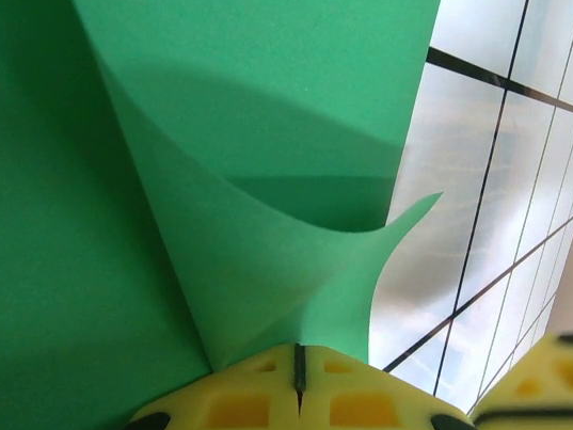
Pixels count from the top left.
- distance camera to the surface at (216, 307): 2.8 in
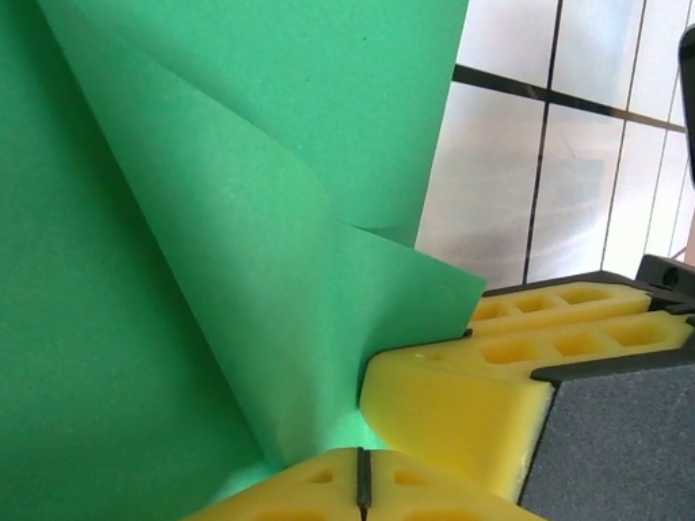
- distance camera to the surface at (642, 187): 11.9 in
